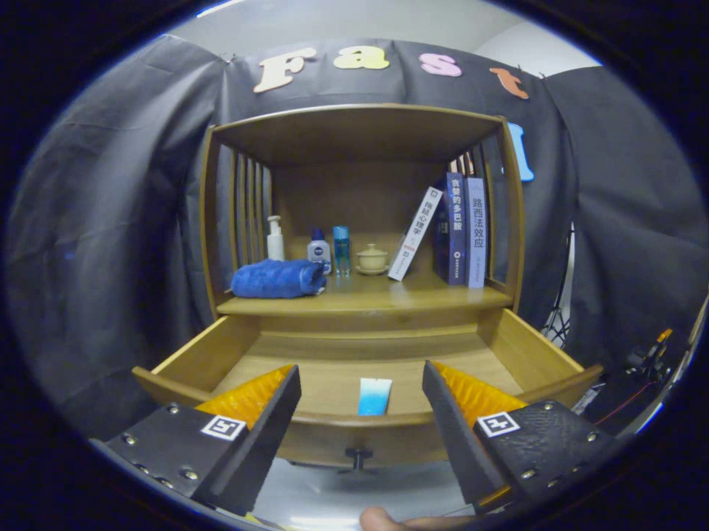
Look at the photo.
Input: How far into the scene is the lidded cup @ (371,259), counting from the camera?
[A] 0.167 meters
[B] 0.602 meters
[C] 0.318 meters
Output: B
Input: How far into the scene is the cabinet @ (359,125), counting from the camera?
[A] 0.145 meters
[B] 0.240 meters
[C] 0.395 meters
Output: C
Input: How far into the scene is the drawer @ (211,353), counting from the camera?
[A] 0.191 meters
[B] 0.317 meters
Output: B
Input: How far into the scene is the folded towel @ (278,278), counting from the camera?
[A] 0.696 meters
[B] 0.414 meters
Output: B
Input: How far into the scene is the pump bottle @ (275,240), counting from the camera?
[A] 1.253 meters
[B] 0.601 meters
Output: B
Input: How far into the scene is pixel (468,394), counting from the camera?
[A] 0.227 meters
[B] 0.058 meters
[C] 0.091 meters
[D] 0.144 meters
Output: C
